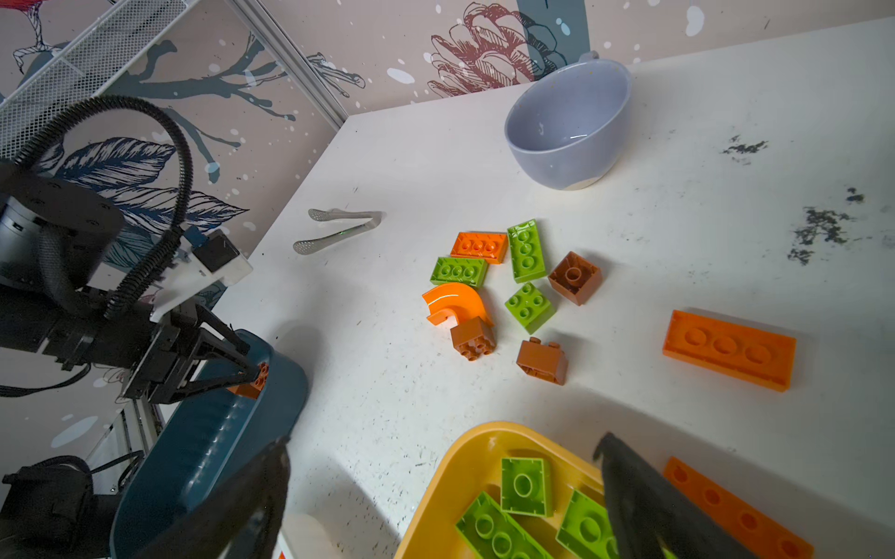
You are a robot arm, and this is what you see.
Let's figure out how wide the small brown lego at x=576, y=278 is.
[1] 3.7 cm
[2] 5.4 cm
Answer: 1
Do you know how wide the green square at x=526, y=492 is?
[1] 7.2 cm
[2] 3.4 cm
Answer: 2
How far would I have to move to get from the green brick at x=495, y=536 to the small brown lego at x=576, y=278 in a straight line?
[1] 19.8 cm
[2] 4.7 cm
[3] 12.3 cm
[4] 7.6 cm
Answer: 1
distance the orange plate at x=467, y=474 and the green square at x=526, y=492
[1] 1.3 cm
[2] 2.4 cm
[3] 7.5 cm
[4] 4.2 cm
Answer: 4
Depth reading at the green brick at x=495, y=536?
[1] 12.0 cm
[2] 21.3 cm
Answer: 2
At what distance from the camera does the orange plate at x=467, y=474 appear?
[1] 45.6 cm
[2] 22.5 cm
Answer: 2
